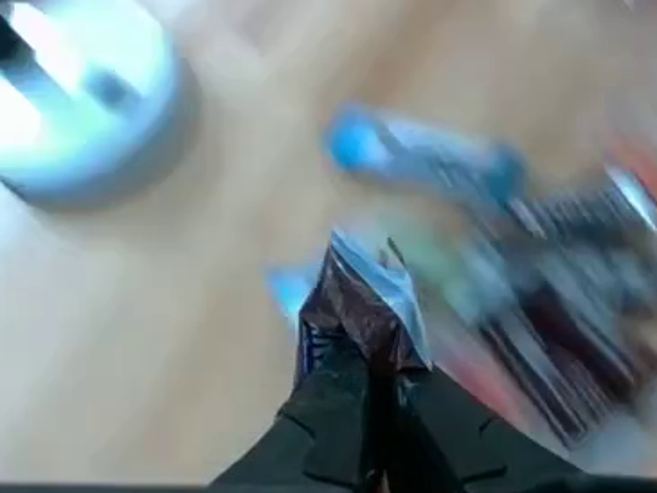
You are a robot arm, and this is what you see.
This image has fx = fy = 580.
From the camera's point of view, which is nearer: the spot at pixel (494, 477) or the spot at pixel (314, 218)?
the spot at pixel (494, 477)
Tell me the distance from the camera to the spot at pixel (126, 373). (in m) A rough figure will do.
0.28 m
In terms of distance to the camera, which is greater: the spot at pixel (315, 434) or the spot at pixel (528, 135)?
the spot at pixel (528, 135)
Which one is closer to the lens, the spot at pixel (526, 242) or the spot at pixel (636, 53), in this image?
the spot at pixel (526, 242)
